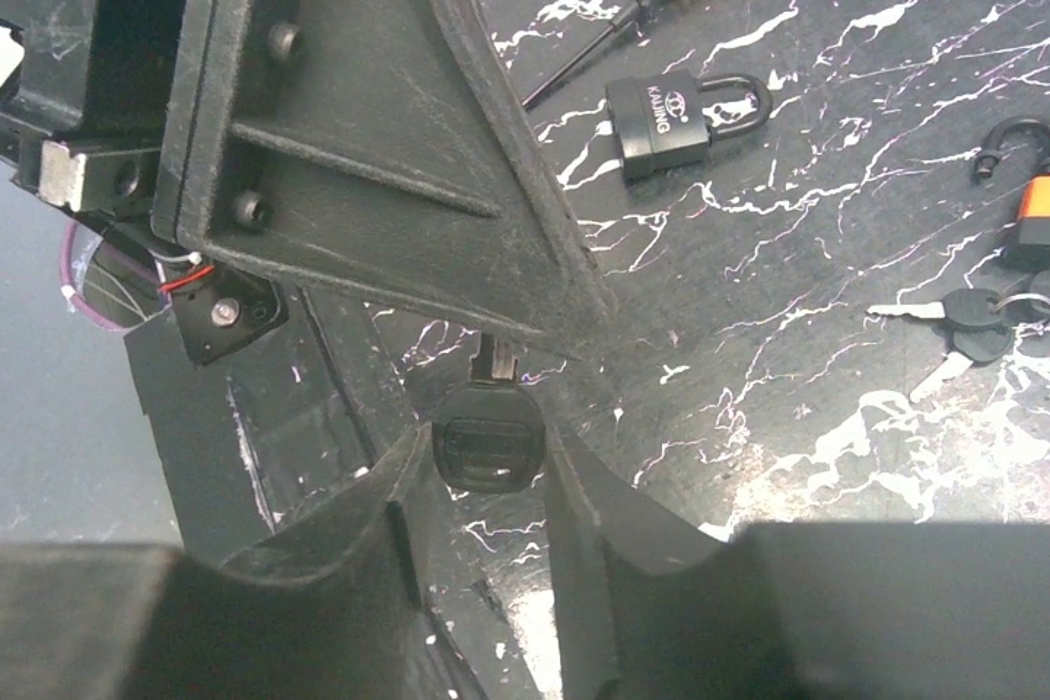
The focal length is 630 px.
In standard image pixel coordinates, would the check x(the key at 490,449) > x(the dark padlock) pass? Answer in JSON. Answer: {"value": "no"}
If pixel size alone were used to judge real size, would that method overestimate or underestimate the dark padlock relative to the key at 490,449? Answer in JSON. Answer: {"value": "underestimate"}
Would choosing the key at 490,449 be an error if the request was for whichever of the key at 490,449 and the dark padlock is further left in the image? Answer in JSON. Answer: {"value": "no"}
